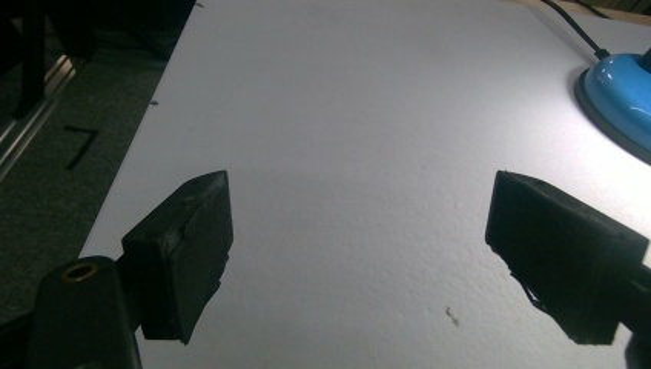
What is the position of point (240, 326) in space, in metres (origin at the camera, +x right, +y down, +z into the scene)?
(-0.033, 0.055, 0.129)

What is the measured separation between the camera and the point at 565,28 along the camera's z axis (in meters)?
0.36

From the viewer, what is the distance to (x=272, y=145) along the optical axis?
192mm

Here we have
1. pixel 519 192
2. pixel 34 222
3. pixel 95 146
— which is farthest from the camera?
pixel 95 146

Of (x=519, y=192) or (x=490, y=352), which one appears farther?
(x=490, y=352)

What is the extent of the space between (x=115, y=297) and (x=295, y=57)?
22.7cm

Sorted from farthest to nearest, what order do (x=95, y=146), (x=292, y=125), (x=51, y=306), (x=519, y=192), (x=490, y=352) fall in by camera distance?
(x=95, y=146), (x=292, y=125), (x=490, y=352), (x=519, y=192), (x=51, y=306)

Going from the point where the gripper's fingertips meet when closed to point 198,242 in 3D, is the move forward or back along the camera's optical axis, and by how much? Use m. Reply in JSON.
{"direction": "back", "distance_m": 0.036}

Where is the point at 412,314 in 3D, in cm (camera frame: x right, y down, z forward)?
(3.7, 5.6, 14.4)

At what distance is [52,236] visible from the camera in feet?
2.73

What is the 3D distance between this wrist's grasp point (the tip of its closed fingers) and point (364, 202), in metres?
0.07

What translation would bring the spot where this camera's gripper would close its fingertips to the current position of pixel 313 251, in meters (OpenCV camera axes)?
(-0.015, 0.029, 0.043)

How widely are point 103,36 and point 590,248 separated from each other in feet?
5.74

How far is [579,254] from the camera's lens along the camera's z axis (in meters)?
0.07

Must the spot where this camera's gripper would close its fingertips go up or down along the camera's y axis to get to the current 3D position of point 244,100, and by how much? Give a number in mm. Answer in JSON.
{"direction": "up", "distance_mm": 55}

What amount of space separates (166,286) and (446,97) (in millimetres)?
238

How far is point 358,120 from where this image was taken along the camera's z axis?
21.8 cm

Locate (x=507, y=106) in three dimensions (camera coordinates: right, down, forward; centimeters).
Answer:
(14.1, -6.1, 25.8)

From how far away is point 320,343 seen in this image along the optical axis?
13.0cm

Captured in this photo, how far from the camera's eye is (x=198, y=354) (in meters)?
0.12

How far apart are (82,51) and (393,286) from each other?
1.54 meters

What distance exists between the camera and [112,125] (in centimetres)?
108.5

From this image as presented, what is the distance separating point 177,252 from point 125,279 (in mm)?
11

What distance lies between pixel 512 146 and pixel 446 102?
0.06 metres

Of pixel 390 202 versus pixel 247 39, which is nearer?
pixel 390 202

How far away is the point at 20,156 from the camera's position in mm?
958
